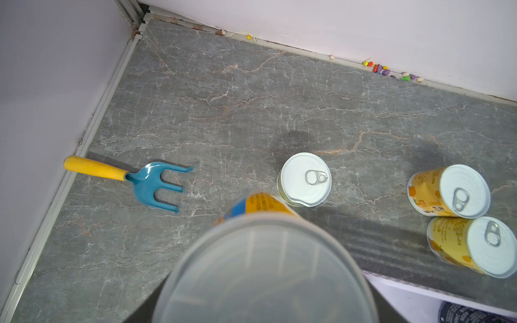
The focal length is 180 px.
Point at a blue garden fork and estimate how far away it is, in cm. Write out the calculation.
Location: (146, 181)
Opposite edges: (65, 159), (183, 189)
Span in pixels = √((183 − 65)² + (189 − 159)²) = 122 px
Physical span ≈ 19.9 cm
Distance from the camera = focal length × physical span ÷ span in pixels = 180 × 19.9 ÷ 122 = 29.4 cm
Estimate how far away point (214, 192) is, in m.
0.32
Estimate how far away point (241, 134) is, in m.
0.35
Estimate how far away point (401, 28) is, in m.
0.33
